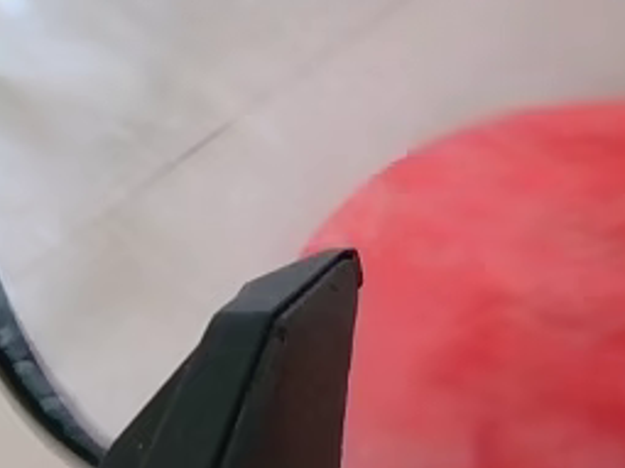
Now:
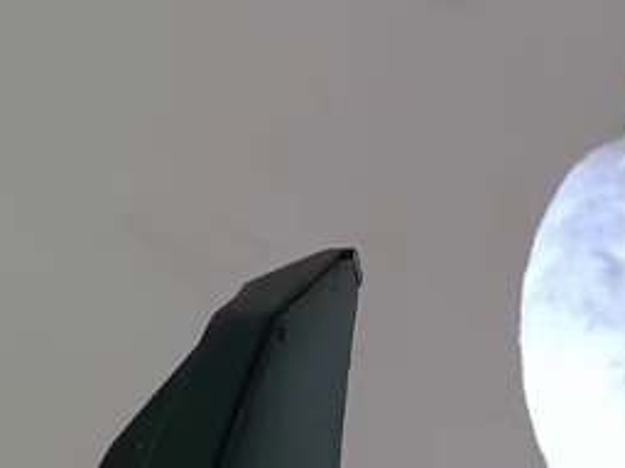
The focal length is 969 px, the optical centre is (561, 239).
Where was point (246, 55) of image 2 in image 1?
hidden
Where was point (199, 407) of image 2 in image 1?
on the gripper
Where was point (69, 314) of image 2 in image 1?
out of view
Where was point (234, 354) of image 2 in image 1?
on the gripper
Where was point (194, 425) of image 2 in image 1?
on the gripper
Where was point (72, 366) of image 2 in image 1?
out of view
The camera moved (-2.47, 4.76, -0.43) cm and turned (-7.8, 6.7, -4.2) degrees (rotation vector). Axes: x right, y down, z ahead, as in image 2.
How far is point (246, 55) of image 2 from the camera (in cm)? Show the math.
Match in image 1: hidden, so can't triangulate
Depth by eye ≈ 28.8 cm
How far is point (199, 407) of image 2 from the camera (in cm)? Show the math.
Match in image 1: it moves with the camera, so can't triangulate
Depth by eye ≈ 8.5 cm
